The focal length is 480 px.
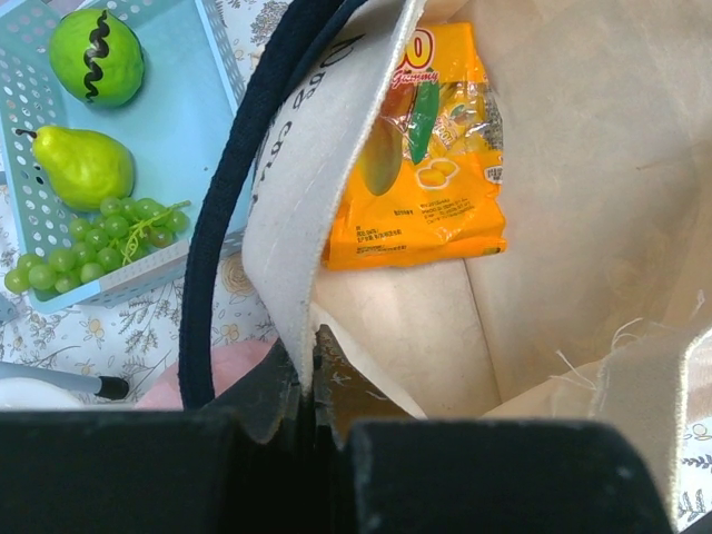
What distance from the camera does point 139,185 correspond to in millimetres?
441

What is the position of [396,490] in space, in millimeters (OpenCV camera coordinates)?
(3, 14, 30)

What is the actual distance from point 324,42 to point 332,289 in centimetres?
25.4

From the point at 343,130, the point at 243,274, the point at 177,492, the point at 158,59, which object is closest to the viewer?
the point at 177,492

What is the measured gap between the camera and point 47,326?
440 mm

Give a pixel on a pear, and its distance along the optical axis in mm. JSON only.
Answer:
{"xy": [81, 165], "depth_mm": 380}

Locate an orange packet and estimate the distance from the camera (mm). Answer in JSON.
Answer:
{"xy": [421, 167], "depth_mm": 338}

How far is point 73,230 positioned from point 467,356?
0.327 meters

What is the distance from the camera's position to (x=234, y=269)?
409mm

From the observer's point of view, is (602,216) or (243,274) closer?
(602,216)

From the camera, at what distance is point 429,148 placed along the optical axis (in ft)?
1.116

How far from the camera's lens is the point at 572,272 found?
0.344m

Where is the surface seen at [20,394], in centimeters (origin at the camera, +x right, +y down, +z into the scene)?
(-19.6, 7.5, 26.2)

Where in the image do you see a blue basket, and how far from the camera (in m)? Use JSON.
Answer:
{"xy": [176, 135], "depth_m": 0.443}

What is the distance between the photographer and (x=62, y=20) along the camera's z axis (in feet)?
1.310

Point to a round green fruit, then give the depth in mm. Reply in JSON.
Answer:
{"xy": [97, 56], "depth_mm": 393}

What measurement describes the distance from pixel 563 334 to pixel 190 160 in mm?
343

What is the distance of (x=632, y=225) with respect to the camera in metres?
0.311

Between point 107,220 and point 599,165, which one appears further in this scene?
point 107,220

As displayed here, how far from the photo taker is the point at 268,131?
4.99 inches

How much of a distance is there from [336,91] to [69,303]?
1.036 ft

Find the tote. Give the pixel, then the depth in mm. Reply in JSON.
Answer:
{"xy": [621, 135], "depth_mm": 307}
